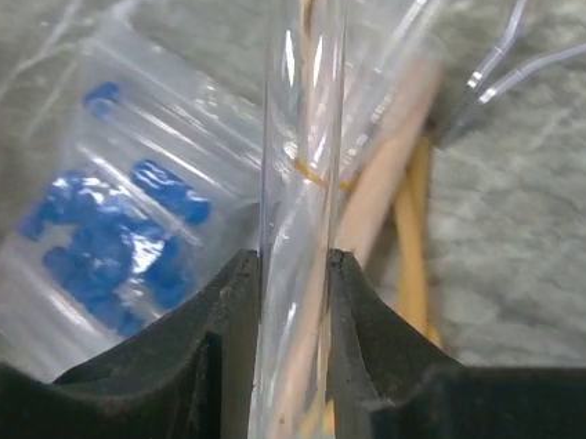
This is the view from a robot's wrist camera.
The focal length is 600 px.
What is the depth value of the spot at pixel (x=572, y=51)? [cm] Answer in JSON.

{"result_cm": 20.7}

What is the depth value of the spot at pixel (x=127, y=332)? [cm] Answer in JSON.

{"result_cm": 24.8}

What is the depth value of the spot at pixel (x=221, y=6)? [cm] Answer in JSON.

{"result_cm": 26.4}

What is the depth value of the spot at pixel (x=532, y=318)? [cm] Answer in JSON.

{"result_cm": 21.3}

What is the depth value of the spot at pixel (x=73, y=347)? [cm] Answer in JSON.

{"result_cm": 26.1}

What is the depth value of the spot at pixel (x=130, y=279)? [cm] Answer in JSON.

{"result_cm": 24.5}

